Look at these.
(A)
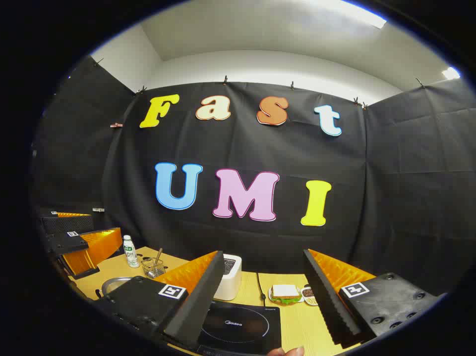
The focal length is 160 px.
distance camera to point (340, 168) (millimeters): 888
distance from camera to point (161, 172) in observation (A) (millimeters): 967
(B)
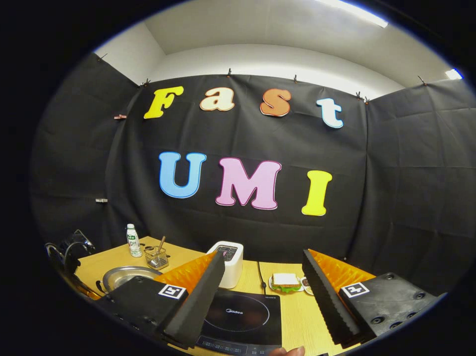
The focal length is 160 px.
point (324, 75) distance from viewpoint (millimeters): 1027
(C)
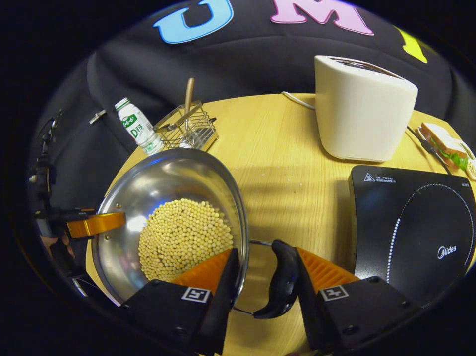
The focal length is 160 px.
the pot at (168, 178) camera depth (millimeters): 217
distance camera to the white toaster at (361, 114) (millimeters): 134
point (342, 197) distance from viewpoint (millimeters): 182
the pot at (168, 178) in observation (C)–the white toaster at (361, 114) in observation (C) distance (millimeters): 271
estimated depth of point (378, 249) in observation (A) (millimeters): 615
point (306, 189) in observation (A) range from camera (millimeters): 891
